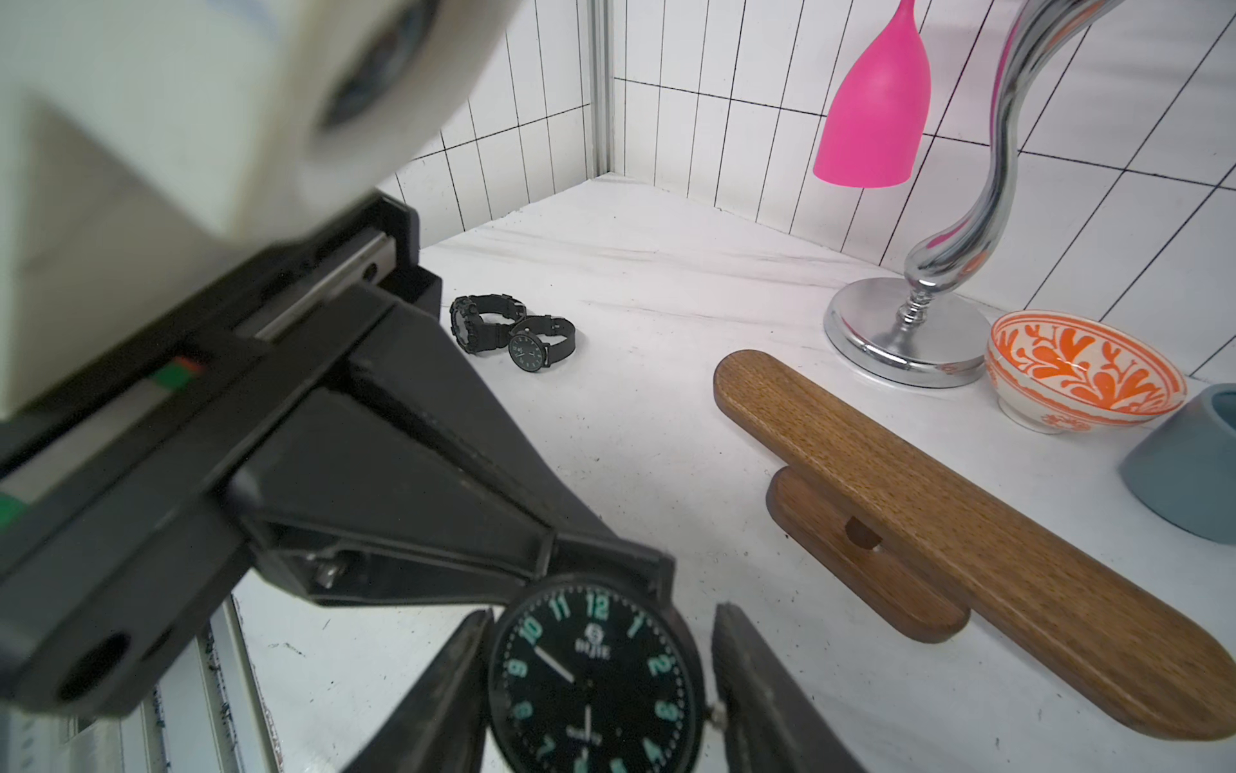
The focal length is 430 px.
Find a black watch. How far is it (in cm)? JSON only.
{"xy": [592, 676], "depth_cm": 7.2}
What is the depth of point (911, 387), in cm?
40.4
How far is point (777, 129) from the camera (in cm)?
60.0
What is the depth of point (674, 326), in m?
0.48
